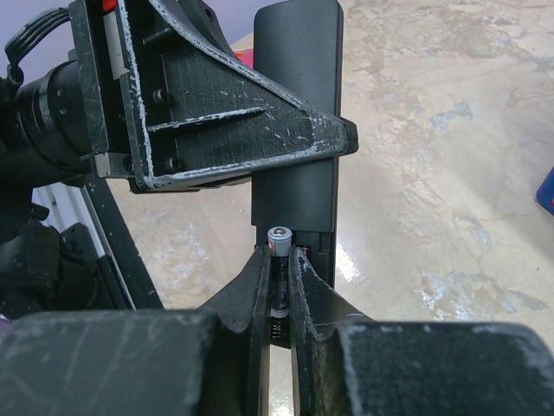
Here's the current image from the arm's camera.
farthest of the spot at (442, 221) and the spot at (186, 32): The spot at (442, 221)
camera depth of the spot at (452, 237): 37.5 centimetres
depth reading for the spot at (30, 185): 20.7 centimetres
